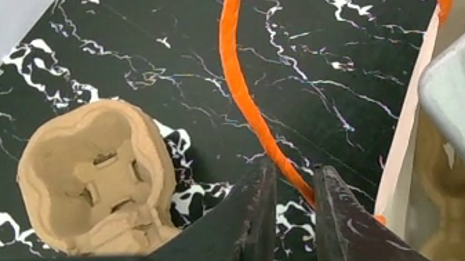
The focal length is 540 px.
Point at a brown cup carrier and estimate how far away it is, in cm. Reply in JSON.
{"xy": [97, 173], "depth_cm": 44.1}
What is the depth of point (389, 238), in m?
0.093
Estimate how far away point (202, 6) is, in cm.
50.7
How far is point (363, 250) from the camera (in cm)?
8.7
